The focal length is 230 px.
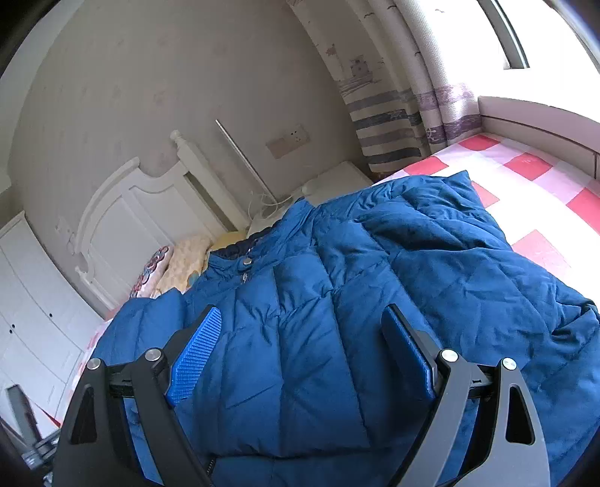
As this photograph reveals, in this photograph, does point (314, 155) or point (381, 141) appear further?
point (314, 155)

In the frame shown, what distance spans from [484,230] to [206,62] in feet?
3.629

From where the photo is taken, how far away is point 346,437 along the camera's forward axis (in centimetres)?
8.6

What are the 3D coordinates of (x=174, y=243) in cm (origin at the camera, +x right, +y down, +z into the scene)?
(-67.0, -2.5, 111.3)

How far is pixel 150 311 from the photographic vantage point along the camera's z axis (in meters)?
0.238

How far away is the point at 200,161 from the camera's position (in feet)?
2.963

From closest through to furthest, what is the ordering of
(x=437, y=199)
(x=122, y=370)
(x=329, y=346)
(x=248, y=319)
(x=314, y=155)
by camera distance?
(x=122, y=370) < (x=329, y=346) < (x=437, y=199) < (x=248, y=319) < (x=314, y=155)

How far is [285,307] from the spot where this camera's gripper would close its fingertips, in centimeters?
6.9

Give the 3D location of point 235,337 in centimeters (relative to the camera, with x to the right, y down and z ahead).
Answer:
(-6.0, 8.1, 19.5)

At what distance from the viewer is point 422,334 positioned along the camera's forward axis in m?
0.079

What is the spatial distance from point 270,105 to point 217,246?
66.8 centimetres

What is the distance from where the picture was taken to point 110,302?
138.1cm

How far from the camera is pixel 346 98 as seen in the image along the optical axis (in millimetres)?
607

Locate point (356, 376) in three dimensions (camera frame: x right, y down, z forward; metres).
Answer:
(0.031, 0.071, 0.113)

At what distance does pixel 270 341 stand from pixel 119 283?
1691 millimetres

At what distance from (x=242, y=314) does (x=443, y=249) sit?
183 mm

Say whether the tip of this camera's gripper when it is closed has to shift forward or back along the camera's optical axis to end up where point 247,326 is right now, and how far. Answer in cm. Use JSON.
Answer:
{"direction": "forward", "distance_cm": 7.0}

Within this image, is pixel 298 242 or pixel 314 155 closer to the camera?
pixel 298 242

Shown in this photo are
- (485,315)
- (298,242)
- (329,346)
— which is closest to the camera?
(485,315)

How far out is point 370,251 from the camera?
18.4 centimetres

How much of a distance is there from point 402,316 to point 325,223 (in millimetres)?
187

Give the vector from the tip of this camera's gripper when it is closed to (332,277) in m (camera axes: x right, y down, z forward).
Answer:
(0.026, -0.013, 0.062)

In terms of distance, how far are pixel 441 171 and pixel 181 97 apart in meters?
1.043

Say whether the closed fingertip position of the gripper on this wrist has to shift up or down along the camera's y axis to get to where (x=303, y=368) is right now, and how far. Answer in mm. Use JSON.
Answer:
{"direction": "down", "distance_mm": 41}

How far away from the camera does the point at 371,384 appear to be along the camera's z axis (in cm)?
10.4

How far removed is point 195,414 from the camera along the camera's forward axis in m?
0.137

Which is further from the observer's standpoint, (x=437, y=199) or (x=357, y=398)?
(x=437, y=199)
